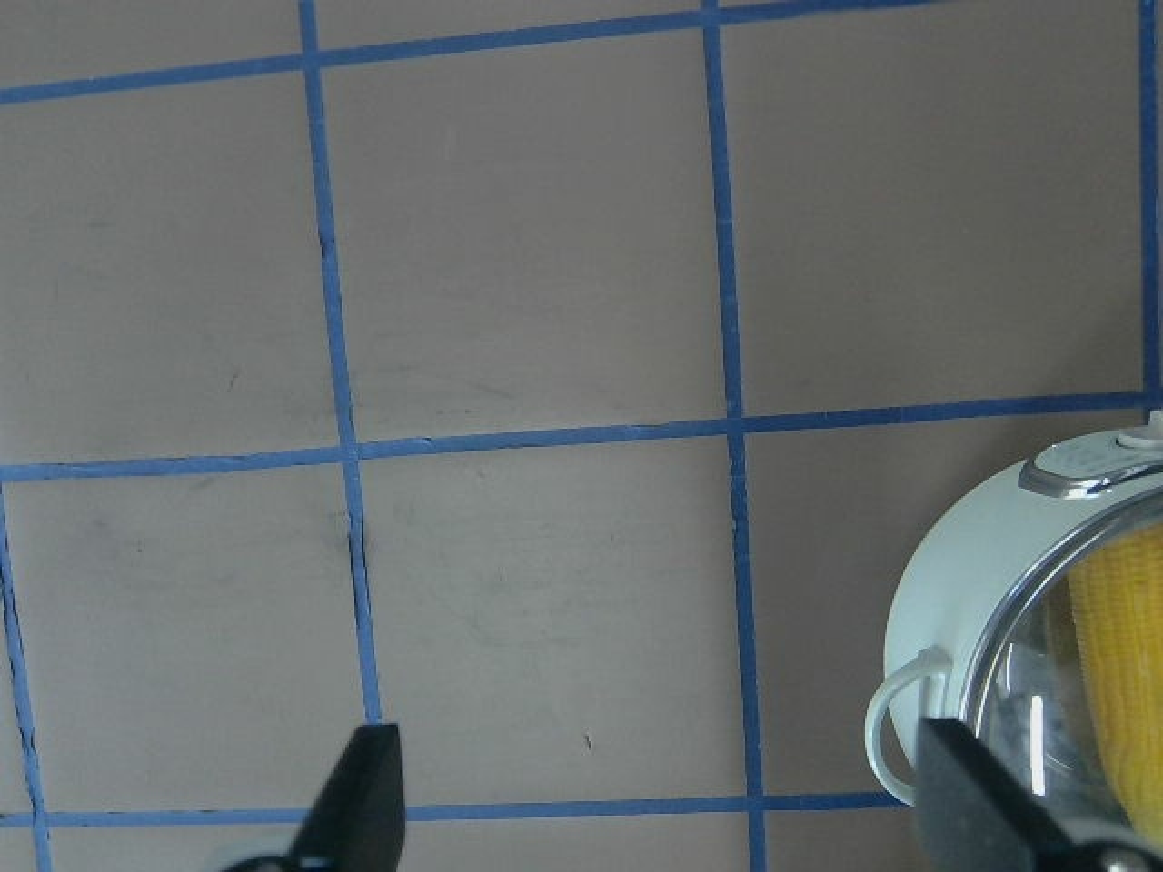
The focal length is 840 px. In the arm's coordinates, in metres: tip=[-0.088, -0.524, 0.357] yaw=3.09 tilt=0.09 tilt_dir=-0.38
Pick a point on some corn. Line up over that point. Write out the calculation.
Corn: at (1116, 582)
Where the gripper would land: (658, 488)
Error right in the image: about 0.223 m
Error up in the image: about -0.034 m
Image right, in the arm's axes = (cos(yaw), sin(yaw)) = (cos(3.09), sin(3.09)) = (-0.999, 0.052)
Image up, in the arm's axes = (-sin(yaw), cos(yaw)) = (-0.052, -0.999)
Move = error right * image right + error up * image up = 0.223 * (-0.999, 0.052) + (-0.034) * (-0.052, -0.999) = (-0.221, 0.046) m
Target = tip + move = (-0.088, -0.524) + (-0.221, 0.046) = (-0.309, -0.478) m
Distance to move = sqrt((-0.221)^2 + 0.046^2) = 0.226 m
Already lined up (within 0.02 m)? 0.226 >= 0.02, so no
